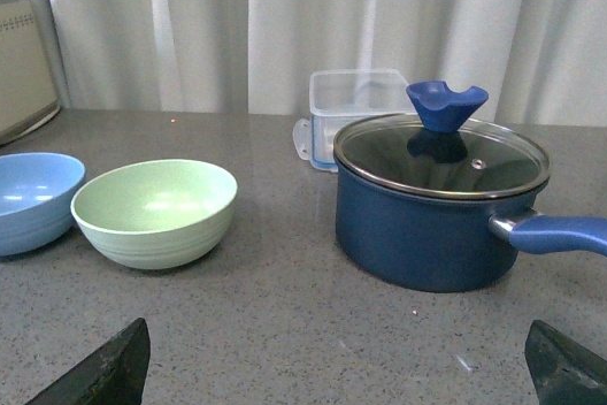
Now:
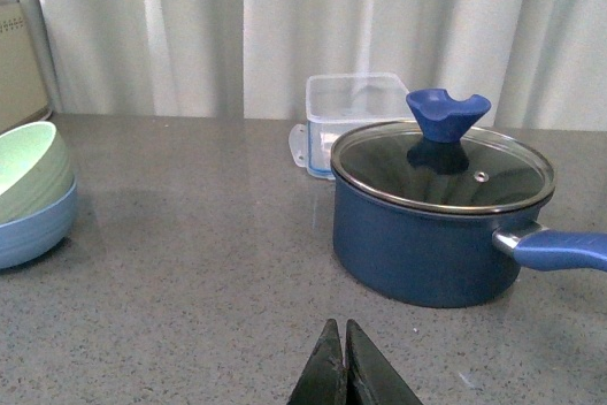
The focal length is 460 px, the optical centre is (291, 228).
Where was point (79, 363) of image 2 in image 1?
[92, 341]
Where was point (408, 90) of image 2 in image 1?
[409, 83]
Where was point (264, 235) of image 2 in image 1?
[269, 224]
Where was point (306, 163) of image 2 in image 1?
[309, 156]
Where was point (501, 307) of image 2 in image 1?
[498, 292]
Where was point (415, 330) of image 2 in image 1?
[414, 313]
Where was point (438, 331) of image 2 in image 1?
[437, 314]
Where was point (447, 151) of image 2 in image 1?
[446, 140]
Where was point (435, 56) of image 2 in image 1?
[436, 53]
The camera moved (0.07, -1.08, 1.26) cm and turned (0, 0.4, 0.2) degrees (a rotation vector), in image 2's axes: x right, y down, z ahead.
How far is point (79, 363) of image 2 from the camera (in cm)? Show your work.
Same point in image 1: (92, 341)
Lens distortion: small
Corrected for the turn = (92, 341) rotated by (0, -0.4, -0.2) degrees = (89, 342)
Parallax in y = 342 - 363 = -21 px
Pixels from centre = 342 - 228 = 114 px
Depth = (focal length * move down - pixels from centre * move ahead) / parallax = (460 * (-1.08) - 114 * 1.26) / (-21) = (-496.8 - 143.64) / (-21) = -640.44 / (-21) = 30.5 cm
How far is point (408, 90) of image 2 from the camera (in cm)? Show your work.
Same point in image 1: (409, 83)
Lens distortion: small
Corrected for the turn = (409, 83) rotated by (0, -0.4, -0.2) degrees = (405, 83)
Parallax in y = 83 - 90 = -7 px, too small to triangulate
Depth: about 69.4 cm
